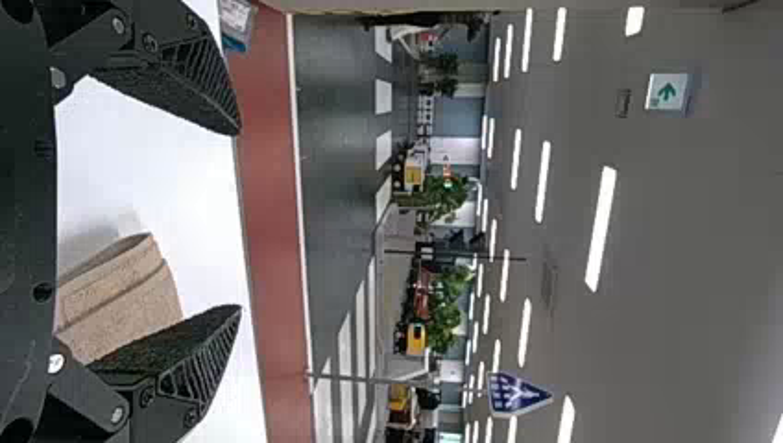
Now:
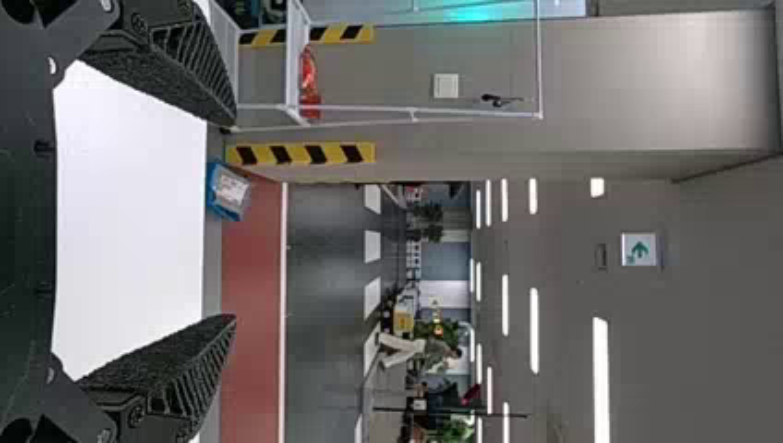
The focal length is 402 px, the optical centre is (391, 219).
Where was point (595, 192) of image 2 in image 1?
[631, 30]
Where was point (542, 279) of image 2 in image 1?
[556, 130]
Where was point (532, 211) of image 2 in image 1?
[556, 58]
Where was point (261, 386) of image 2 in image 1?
[282, 222]
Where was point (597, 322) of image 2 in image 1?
[606, 172]
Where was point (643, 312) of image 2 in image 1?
[656, 159]
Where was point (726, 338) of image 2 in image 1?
[735, 179]
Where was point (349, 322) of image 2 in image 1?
[362, 172]
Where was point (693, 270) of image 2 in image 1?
[720, 112]
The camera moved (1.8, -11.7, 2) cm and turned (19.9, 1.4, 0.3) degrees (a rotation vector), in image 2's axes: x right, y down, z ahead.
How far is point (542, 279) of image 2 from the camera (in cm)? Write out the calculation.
Same point in image 1: (556, 130)
Lens distortion: small
Corrected for the turn = (556, 130) rotated by (-19.9, -1.4, -0.3) degrees = (542, 271)
Shift in y = 271 - 279 = -8 px, too small to triangulate
Estimated depth ~ 588.6 cm
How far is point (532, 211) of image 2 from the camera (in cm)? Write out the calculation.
Same point in image 1: (556, 58)
Lens distortion: small
Corrected for the turn = (556, 58) rotated by (-19.9, -1.4, -0.3) degrees = (533, 205)
Shift in y = 205 - 211 = -6 px, too small to triangulate
Estimated depth ~ 633.8 cm
